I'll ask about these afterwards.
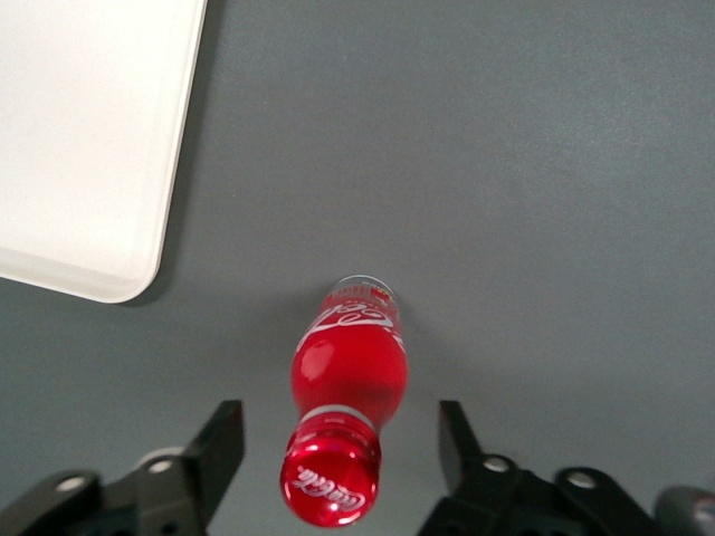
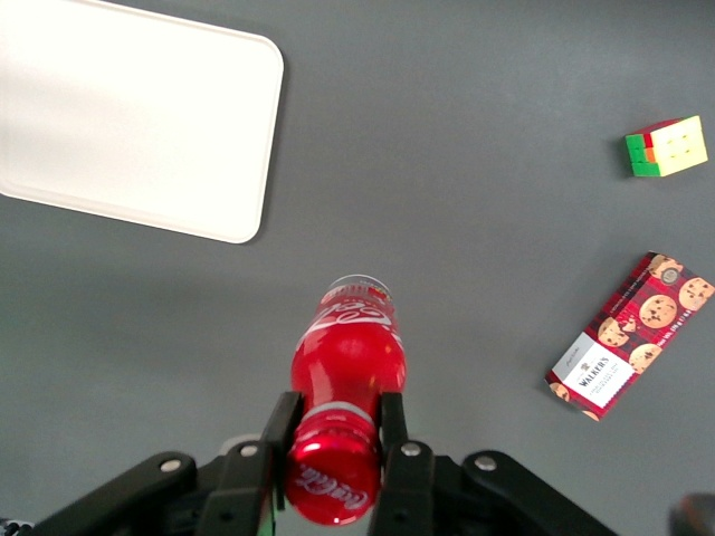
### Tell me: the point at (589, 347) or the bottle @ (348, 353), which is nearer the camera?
The bottle @ (348, 353)

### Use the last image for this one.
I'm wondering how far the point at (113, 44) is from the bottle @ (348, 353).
~57.6 centimeters

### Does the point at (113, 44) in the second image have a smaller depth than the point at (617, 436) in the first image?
No

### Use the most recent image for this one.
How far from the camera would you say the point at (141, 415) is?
~67.1 centimeters

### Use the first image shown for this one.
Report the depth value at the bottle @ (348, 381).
~16.5 centimeters

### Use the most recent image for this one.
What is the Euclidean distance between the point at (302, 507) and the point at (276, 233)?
~50.1 centimeters

